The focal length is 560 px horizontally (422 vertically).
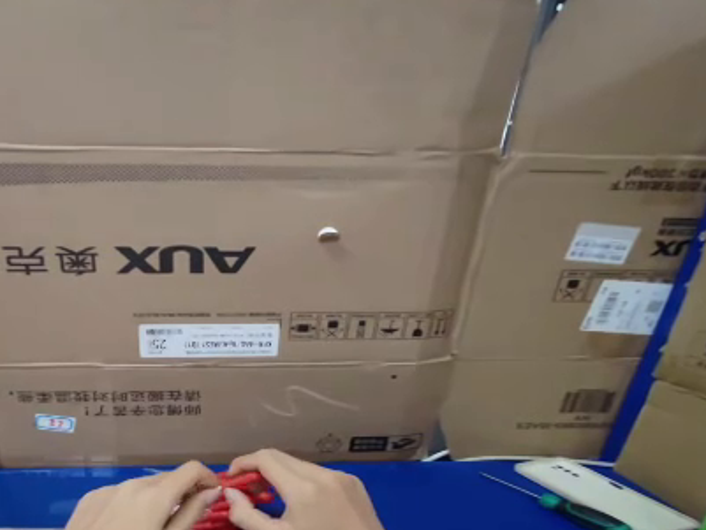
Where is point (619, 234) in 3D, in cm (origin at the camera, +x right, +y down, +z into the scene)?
(26.5, -3.1, 70.0)

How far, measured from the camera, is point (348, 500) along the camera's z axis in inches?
15.17

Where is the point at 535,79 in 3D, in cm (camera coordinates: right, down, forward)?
(15.3, -21.3, 64.2)

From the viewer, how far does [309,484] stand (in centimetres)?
37.4

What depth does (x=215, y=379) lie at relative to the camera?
577 millimetres

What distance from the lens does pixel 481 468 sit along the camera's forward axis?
26.74 inches

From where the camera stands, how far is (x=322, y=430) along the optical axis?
2.072 ft

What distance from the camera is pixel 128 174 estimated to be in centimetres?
50.9

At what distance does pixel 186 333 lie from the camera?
0.55m

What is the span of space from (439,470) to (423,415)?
0.298 ft

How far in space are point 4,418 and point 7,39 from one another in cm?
46.7

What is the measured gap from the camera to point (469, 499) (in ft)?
1.98

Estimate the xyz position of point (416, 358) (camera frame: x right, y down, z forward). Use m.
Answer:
(0.069, 0.137, 0.644)

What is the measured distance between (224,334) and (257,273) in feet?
0.29

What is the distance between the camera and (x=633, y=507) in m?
0.63
